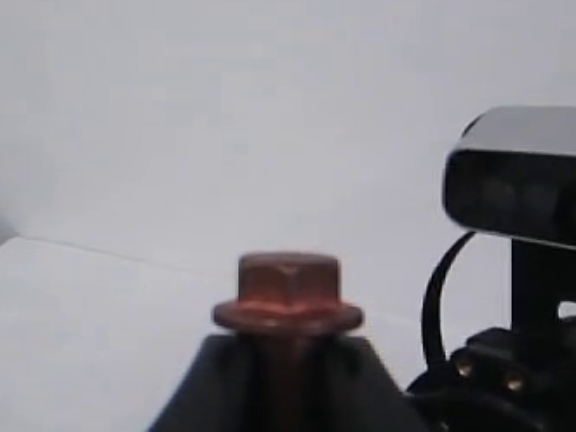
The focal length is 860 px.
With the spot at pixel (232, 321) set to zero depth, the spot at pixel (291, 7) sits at 57.5 cm.
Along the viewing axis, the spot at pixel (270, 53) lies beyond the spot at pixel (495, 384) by 50.9 cm.
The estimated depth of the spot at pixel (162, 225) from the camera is 79.9 cm.
